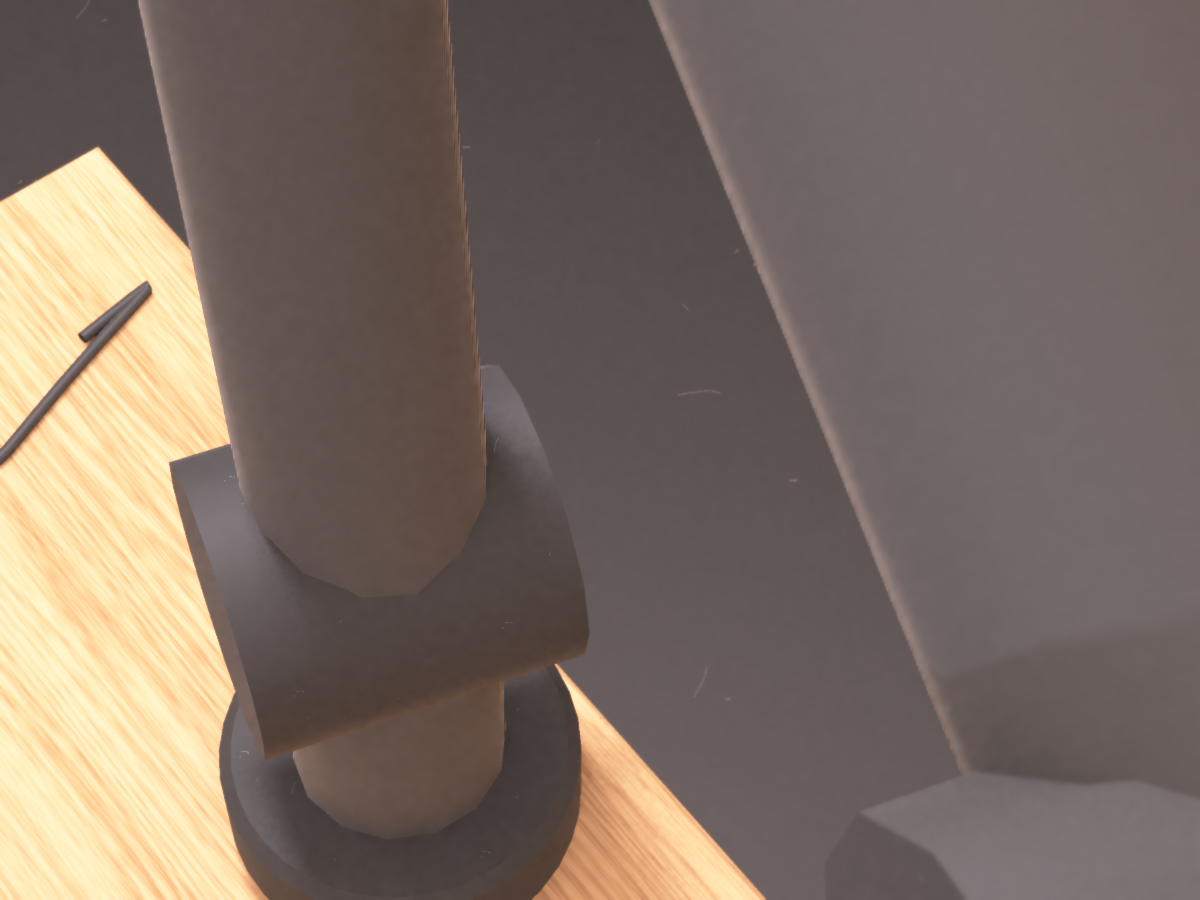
Query: Identify the one closer to the camera: pixel (1111, 424) or pixel (261, 541).
Result: pixel (1111, 424)
Query: If I'm looking through this camera, how far away is pixel (347, 748)?
Result: 30.8in
Query: I want the one farther from the camera, pixel (788, 707) or pixel (1180, 782).
Result: pixel (788, 707)
Query: Is pixel (1094, 721) more than 3.7in from where the picture was taken?
Result: yes
Query: What's the distance from my viewpoint to pixel (784, 486)?
Result: 67.5in
Query: Using depth, how far is pixel (788, 707) from pixel (1180, 782)?
Result: 55.6in
Query: Checking: how far is pixel (1094, 721) from pixel (784, 486)?
Result: 58.6in
Query: Say how far pixel (261, 541) is from pixel (1111, 424).
Result: 19.9in
